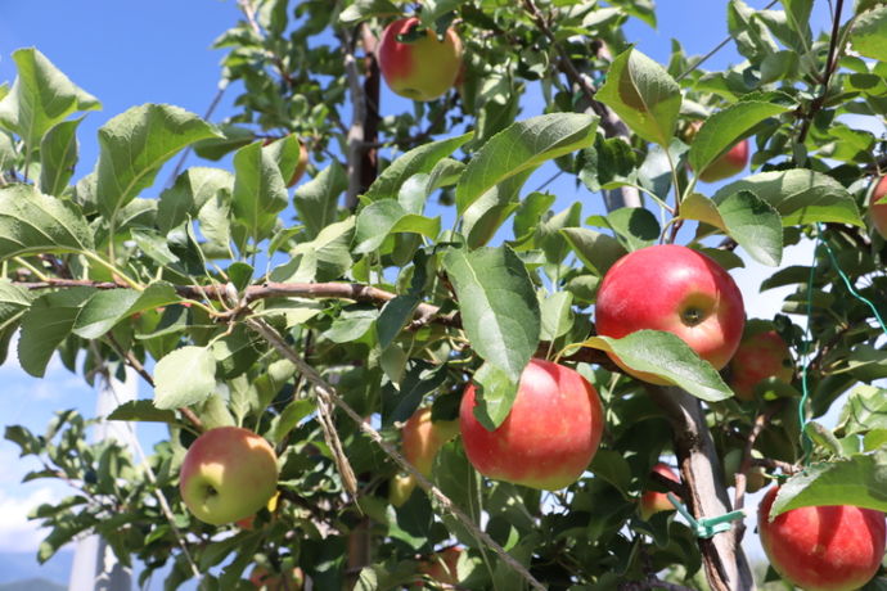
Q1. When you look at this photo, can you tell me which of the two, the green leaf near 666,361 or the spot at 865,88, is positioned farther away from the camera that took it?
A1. The spot at 865,88.

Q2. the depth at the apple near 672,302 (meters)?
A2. 0.638 m.

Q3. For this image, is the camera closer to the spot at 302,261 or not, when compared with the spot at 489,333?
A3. No.

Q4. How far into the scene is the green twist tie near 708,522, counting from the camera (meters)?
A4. 0.663 m.

